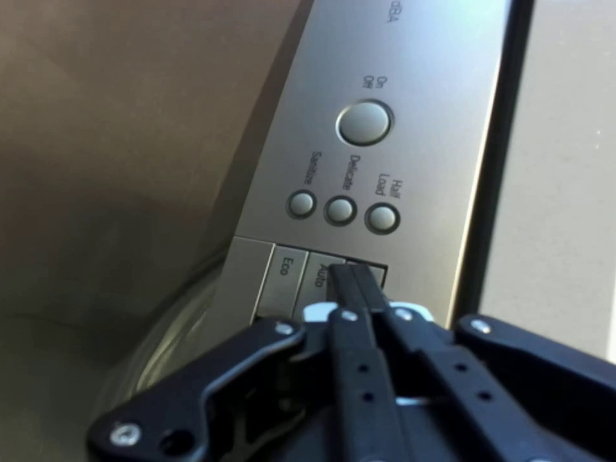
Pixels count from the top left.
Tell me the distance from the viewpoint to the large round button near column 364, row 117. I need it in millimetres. 201 millimetres or so.
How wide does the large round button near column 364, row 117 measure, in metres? About 0.021 metres across.
